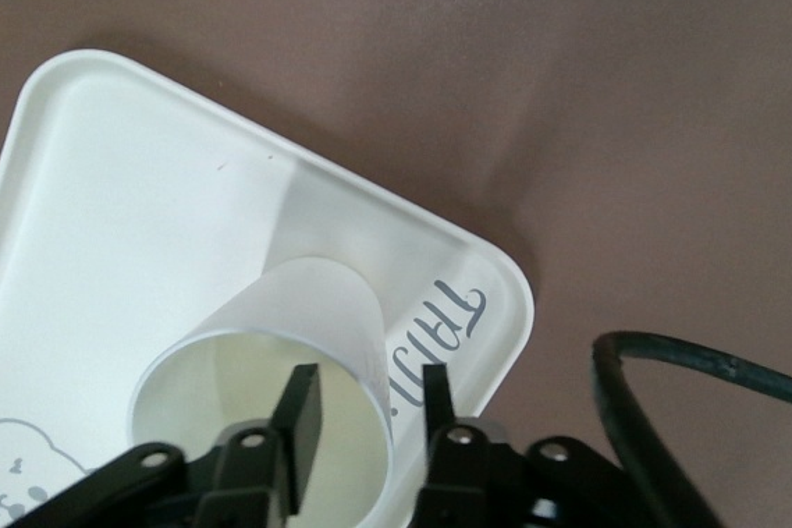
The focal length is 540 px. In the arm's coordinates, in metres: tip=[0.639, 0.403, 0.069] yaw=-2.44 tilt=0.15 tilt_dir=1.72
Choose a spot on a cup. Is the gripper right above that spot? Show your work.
Cup: pixel (305, 305)
Where the gripper would land: (376, 357)
Offset right in the image ~ -0.021 m
Offset up in the image ~ 0.022 m
Image right, in the arm's axes = (cos(yaw), sin(yaw)) = (cos(-2.44), sin(-2.44)) = (-0.764, -0.645)
Image up, in the arm's axes = (-sin(yaw), cos(yaw)) = (0.645, -0.764)
Move = offset right * image right + offset up * image up = -0.021 * (-0.764, -0.645) + 0.022 * (0.645, -0.764) = (0.030, -0.003) m
New position = tip + move = (0.639, 0.403) + (0.030, -0.003) = (0.669, 0.400) m
Distance to move = sqrt(0.030**2 + (-0.003)**2) = 0.030 m
Lined up (within 0.02 m)? 0.030 >= 0.02, so no
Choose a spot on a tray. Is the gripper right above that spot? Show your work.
Tray: pixel (138, 180)
Where the gripper would land: (376, 357)
Offset right in the image ~ -0.102 m
Offset up in the image ~ 0.051 m
Image right, in the arm's axes = (cos(yaw), sin(yaw)) = (cos(-2.44), sin(-2.44)) = (-0.764, -0.645)
Image up, in the arm's axes = (-sin(yaw), cos(yaw)) = (0.645, -0.764)
Move = offset right * image right + offset up * image up = -0.102 * (-0.764, -0.645) + 0.051 * (0.645, -0.764) = (0.111, 0.027) m
New position = tip + move = (0.639, 0.403) + (0.111, 0.027) = (0.750, 0.430) m
Distance to move = sqrt(0.111**2 + 0.027**2) = 0.114 m
Lined up (within 0.02 m)? 0.114 >= 0.02, so no
